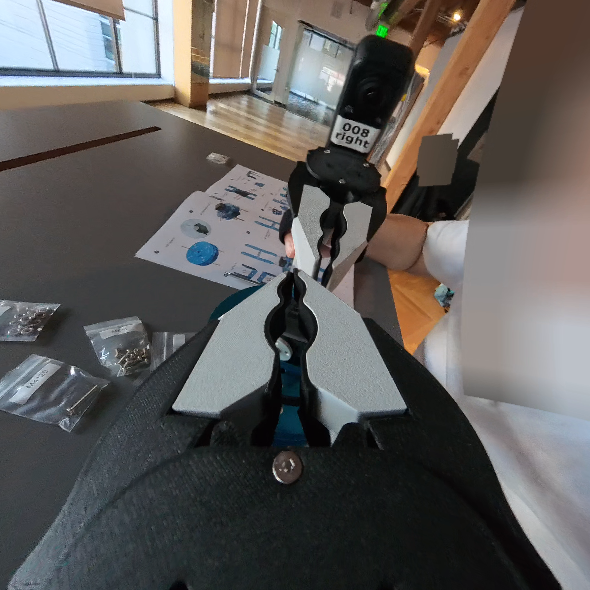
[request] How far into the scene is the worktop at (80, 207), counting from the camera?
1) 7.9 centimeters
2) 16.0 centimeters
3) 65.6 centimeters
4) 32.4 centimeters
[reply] 4
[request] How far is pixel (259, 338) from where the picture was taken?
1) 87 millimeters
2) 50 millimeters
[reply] 1
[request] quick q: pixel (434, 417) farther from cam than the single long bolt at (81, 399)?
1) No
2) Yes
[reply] 1
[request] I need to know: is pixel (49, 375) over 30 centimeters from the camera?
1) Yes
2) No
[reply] 2
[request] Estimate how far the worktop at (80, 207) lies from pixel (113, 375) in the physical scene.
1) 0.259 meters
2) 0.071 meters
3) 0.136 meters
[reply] 1
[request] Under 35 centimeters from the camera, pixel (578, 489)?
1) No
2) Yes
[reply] 2
